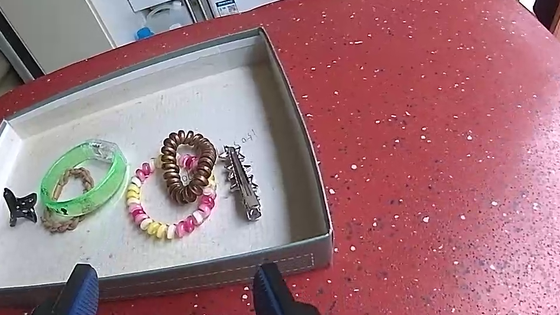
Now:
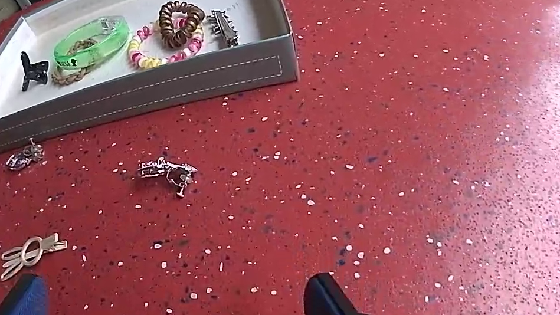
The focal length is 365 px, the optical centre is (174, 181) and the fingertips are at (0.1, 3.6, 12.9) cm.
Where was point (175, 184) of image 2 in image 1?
out of view
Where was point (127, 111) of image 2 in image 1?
[131, 292]
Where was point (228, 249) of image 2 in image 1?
out of view
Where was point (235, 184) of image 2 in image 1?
out of view
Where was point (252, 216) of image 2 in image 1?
out of view
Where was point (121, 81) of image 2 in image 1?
[124, 278]
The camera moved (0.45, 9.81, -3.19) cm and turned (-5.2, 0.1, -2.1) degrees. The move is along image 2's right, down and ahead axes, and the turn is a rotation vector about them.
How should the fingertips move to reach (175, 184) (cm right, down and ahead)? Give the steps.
Match in image 1: out of view, so can't triangulate
Depth ≈ 20.3 cm
Right of the camera = (x − centre x) × depth / focal length = (175 − 174) × 20.3 / 365 = 0.1 cm
Down from the camera = (y − centre y) × depth / focal length = (184 − 181) × 20.3 / 365 = 0.2 cm
Offset = (right, down, depth) − fingertips = (0.1, 0.2, 20.3) − (0.1, 3.6, 12.9) = (0.0, -3.4, 7.4) cm
Between the fingers? no
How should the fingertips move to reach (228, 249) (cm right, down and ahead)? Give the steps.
Match in image 1: out of view, so can't triangulate
Depth ≈ 17.5 cm
Right of the camera = (x − centre x) × depth / focal length = (228 − 174) × 17.5 / 365 = 2.6 cm
Down from the camera = (y − centre y) × depth / focal length = (249 − 181) × 17.5 / 365 = 3.3 cm
Offset = (right, down, depth) − fingertips = (2.6, 3.3, 17.5) − (0.1, 3.6, 12.9) = (2.5, -0.3, 4.6) cm
Between the fingers? no
